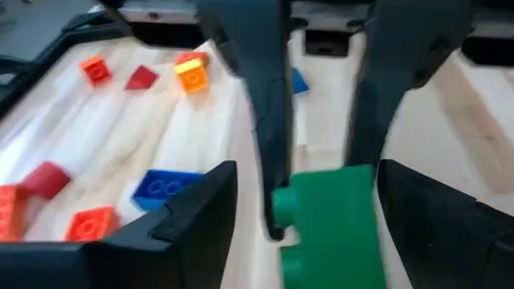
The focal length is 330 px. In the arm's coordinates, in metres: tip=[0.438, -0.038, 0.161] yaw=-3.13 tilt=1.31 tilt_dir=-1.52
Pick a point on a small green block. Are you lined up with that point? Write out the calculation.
Small green block: at (330, 266)
Spot straight below the gripper: (306, 177)
Error right in the picture ≈ 0.004 m
Error up in the picture ≈ -0.037 m
Picture right, in the arm's axes = (cos(yaw), sin(yaw)) = (cos(-3.13), sin(-3.13)) = (-1.000, -0.012)
Picture up, in the arm's axes = (-sin(yaw), cos(yaw)) = (0.012, -1.000)
Move = error right · picture right + error up · picture up = 0.004 · (-1.000, -0.012) + (-0.037) · (0.012, -1.000) = (-0.004, 0.037) m
Goal = tip + move = (0.438, -0.038) + (-0.004, 0.037) = (0.434, -0.001) m
Length of the move = √((-0.004)² + 0.037²) = 0.037 m
Lined up (within 0.02 m)? 0.037 ≥ 0.02, so no
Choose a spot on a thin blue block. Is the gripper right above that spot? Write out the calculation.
Thin blue block: at (163, 183)
Spot straight below the gripper: (306, 177)
Error right in the picture ≈ -0.127 m
Error up in the picture ≈ 0.120 m
Picture right, in the arm's axes = (cos(yaw), sin(yaw)) = (cos(-3.13), sin(-3.13)) = (-1.000, -0.012)
Picture up, in the arm's axes = (-sin(yaw), cos(yaw)) = (0.012, -1.000)
Move = error right · picture right + error up · picture up = -0.127 · (-1.000, -0.012) + 0.120 · (0.012, -1.000) = (0.128, -0.118) m
Goal = tip + move = (0.438, -0.038) + (0.128, -0.118) = (0.566, -0.156) m
Length of the move = √(0.128² + (-0.118)²) = 0.174 m
Lined up (within 0.02 m)? 0.174 ≥ 0.02, so no
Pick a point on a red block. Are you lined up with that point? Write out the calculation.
Red block: at (47, 179)
Spot straight below the gripper: (306, 177)
Error right in the picture ≈ -0.252 m
Error up in the picture ≈ 0.145 m
Picture right, in the arm's axes = (cos(yaw), sin(yaw)) = (cos(-3.13), sin(-3.13)) = (-1.000, -0.012)
Picture up, in the arm's axes = (-sin(yaw), cos(yaw)) = (0.012, -1.000)
Move = error right · picture right + error up · picture up = -0.252 · (-1.000, -0.012) + 0.145 · (0.012, -1.000) = (0.254, -0.142) m
Goal = tip + move = (0.438, -0.038) + (0.254, -0.142) = (0.692, -0.180) m
Length of the move = √(0.254² + (-0.142)²) = 0.291 m
Lined up (within 0.02 m)? 0.291 ≥ 0.02, so no
